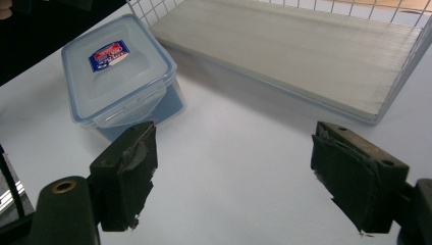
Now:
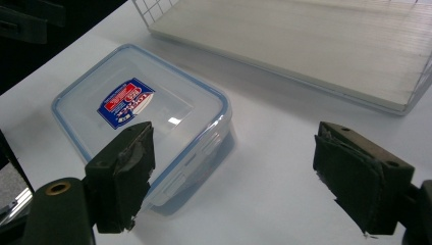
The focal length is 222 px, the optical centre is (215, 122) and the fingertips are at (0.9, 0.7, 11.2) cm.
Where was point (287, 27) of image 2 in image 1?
[275, 38]
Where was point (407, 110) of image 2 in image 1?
[377, 120]
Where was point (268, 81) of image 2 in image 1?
[254, 88]
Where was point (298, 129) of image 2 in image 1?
[279, 133]
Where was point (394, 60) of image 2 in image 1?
[369, 74]
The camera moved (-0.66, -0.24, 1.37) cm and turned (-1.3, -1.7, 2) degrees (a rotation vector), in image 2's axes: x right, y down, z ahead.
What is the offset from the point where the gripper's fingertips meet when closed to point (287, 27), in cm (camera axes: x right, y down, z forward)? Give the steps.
Same point in image 1: (275, 38)
Lens distortion: small
Without the rotation = (275, 38) rotated by (1.3, 1.7, -2) degrees = (280, 29)
Disparity in x = 280 − 287 = -7 px, too small to triangulate
Depth by eye ≈ 29.8 cm
Right of the camera = (x − centre x) × depth ÷ focal length = (287 − 215) × 29.8 ÷ 222 = 9.7 cm
Down from the camera = (y − centre y) × depth ÷ focal length = (27 − 122) × 29.8 ÷ 222 = -12.8 cm
Offset = (right, down, depth) − fingertips = (9.7, -12.8, 29.8) − (0.9, 0.7, 11.2) = (8.8, -13.5, 18.6) cm
Is that point where the fingertips would close? no
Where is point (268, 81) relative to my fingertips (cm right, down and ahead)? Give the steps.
Same point in image 1: (254, 88)
Lens distortion: small
Without the rotation = (254, 88) rotated by (1.3, 1.7, -2) degrees = (260, 81)
Disparity in x = 260 − 268 = -8 px, too small to triangulate
Depth by eye ≈ 27.5 cm
Right of the camera = (x − centre x) × depth ÷ focal length = (268 − 215) × 27.5 ÷ 222 = 6.6 cm
Down from the camera = (y − centre y) × depth ÷ focal length = (81 − 122) × 27.5 ÷ 222 = -5.1 cm
Offset = (right, down, depth) − fingertips = (6.6, -5.1, 27.5) − (0.9, 0.7, 11.2) = (5.7, -5.8, 16.3) cm
Is that point where the fingertips would close? no
